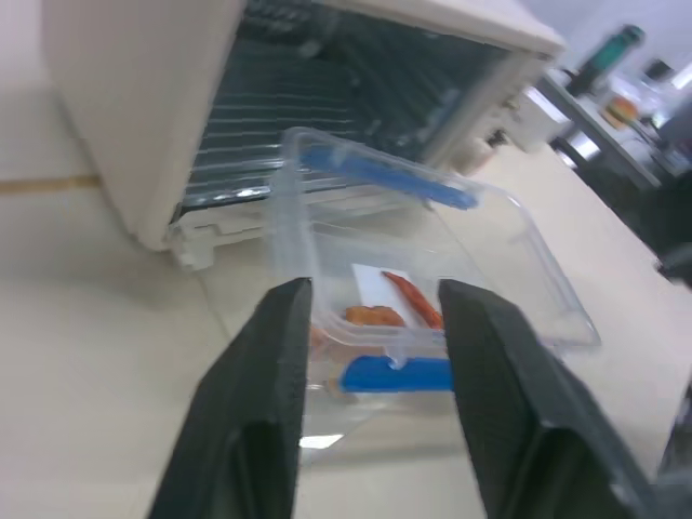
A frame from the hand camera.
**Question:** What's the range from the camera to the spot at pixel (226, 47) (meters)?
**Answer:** About 0.163 meters

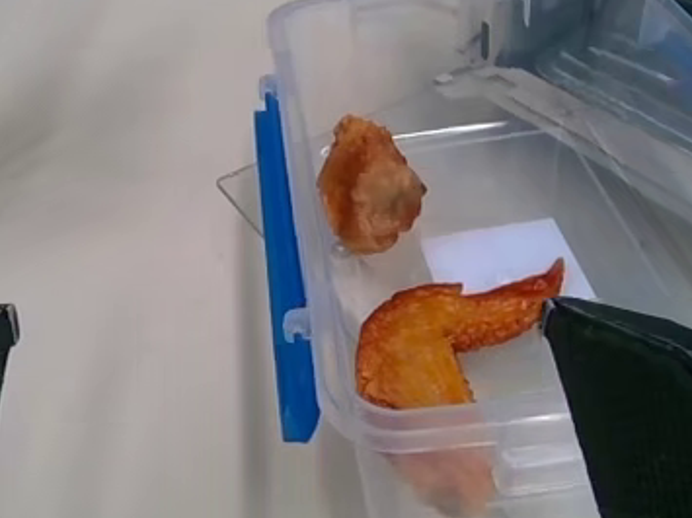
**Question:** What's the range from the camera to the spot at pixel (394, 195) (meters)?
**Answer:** About 0.302 meters

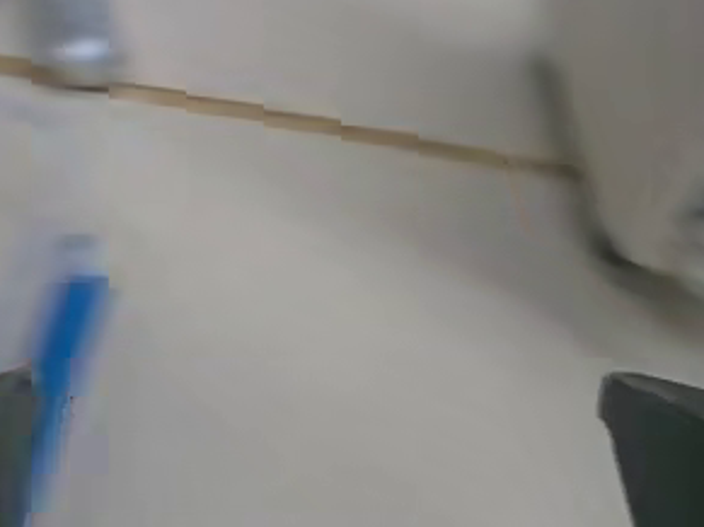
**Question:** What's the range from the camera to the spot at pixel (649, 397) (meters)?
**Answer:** About 0.095 meters

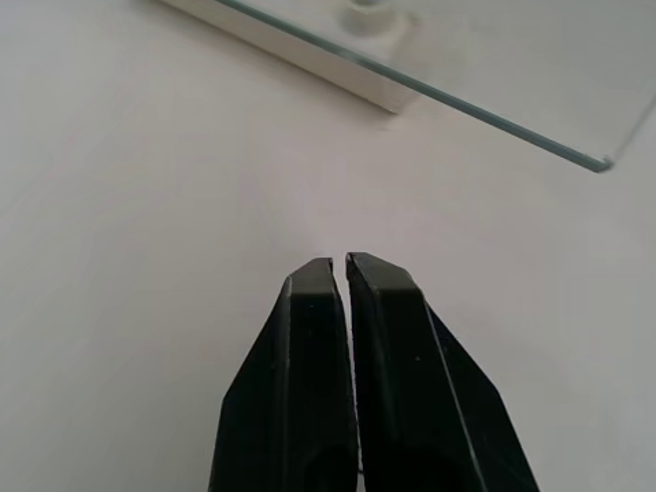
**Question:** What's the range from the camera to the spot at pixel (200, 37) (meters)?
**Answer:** About 0.173 meters

